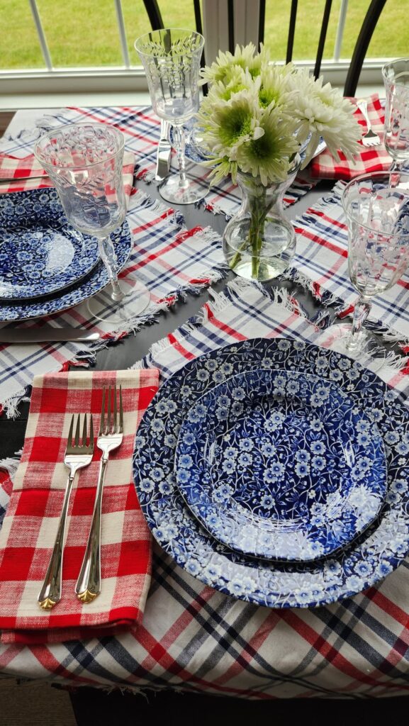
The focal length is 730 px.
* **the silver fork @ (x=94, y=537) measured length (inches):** 6.7
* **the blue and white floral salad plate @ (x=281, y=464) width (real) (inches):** 6.9
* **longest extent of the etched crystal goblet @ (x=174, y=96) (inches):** 7.8
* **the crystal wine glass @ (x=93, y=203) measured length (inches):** 7.8
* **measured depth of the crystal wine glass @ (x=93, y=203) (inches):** 26.9
